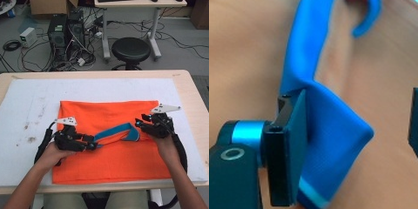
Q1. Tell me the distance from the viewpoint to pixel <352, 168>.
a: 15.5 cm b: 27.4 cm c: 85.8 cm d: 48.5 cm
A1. a

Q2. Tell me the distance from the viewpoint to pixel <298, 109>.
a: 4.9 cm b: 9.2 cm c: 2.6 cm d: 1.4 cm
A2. b

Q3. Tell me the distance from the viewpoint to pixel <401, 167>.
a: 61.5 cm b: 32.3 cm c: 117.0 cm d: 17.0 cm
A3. d

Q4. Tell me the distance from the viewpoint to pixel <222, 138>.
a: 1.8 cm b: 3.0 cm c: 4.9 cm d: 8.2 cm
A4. d

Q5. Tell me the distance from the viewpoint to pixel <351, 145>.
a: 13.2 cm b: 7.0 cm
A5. a

